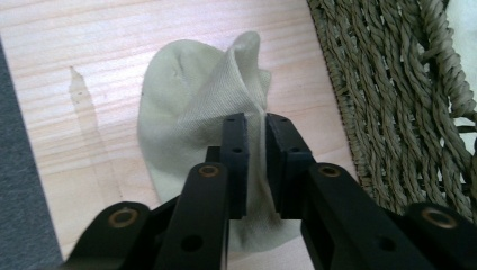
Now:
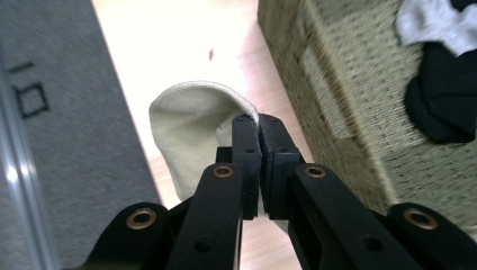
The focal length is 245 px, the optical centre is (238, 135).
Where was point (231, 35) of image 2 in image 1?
out of view
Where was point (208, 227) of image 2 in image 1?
on the gripper
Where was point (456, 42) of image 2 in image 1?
out of view
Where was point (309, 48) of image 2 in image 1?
out of view
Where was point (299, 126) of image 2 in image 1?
[332, 93]
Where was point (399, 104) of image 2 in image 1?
out of view
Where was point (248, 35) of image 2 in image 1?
out of view
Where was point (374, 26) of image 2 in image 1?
out of view
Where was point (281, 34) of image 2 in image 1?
out of view
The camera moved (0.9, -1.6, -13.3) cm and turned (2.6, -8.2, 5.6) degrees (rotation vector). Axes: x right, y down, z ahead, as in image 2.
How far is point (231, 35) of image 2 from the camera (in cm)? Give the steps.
Same point in image 1: out of view, so can't triangulate
Depth by eye ≈ 29.3 cm
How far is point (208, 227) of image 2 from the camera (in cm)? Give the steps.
Same point in image 1: it moves with the camera, so can't triangulate
Depth by eye ≈ 5.5 cm
